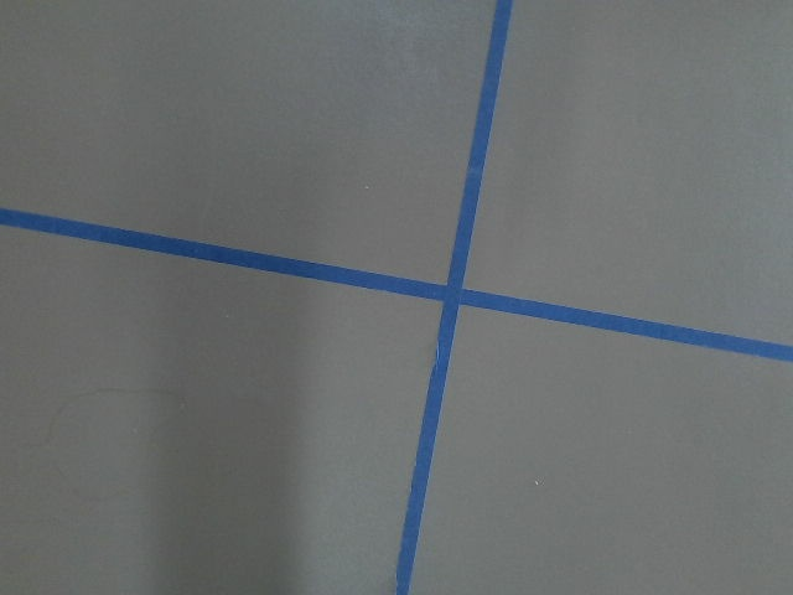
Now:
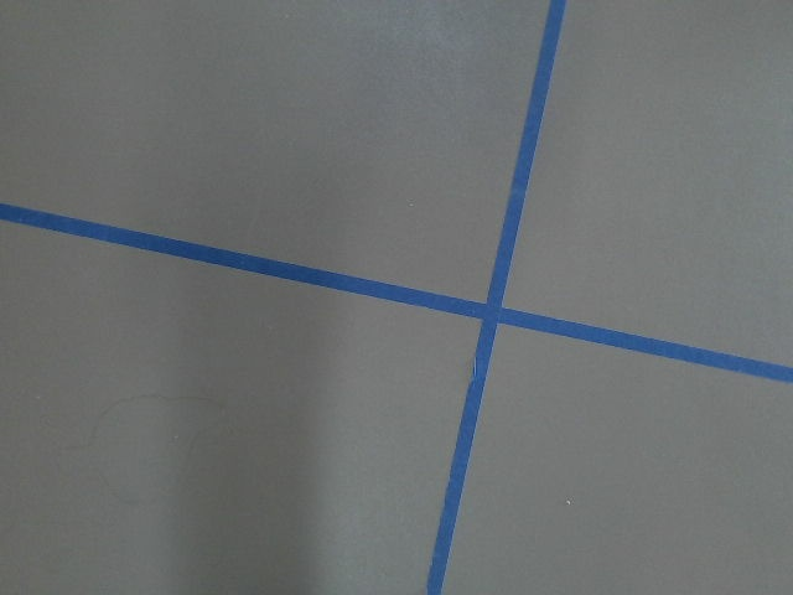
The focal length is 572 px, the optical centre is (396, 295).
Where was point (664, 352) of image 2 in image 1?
[629, 328]
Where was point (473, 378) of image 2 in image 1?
[437, 361]
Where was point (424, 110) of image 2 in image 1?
[377, 91]
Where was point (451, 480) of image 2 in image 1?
[418, 464]
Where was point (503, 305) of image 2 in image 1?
[464, 286]
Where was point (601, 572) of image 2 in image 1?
[572, 551]
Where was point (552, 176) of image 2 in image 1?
[509, 154]
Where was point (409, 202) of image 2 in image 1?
[365, 185]
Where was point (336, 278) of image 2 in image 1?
[293, 264]
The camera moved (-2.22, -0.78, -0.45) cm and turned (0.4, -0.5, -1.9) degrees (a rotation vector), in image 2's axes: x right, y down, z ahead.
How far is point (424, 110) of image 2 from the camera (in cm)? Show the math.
In image 1: (377, 91)
Lens distortion: small
Corrected for the turn = (377, 91) rotated by (-0.4, 0.5, 1.9) degrees = (389, 95)
Parallax in x = 389 - 424 = -35 px
Pixels from centre = 389 - 396 = -7 px
Depth = (focal length * move right - pixels from centre * move ahead) / parallax = (572 * (-2.22) - (-7) * (-0.45)) / (-35) = (-1269.84 - 3.15) / (-35) = -1272.99 / (-35) = 36.4 cm
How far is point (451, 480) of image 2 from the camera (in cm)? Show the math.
In image 1: (418, 464)
Lens distortion: small
Corrected for the turn = (418, 464) rotated by (-0.4, 0.5, 1.9) degrees = (417, 469)
Parallax in x = 417 - 451 = -34 px
Pixels from centre = 417 - 396 = 21 px
Depth = (focal length * move right - pixels from centre * move ahead) / parallax = (572 * (-2.22) - 21 * (-0.45)) / (-34) = (-1269.84 - (-9.45)) / (-34) = -1260.39 / (-34) = 37.1 cm
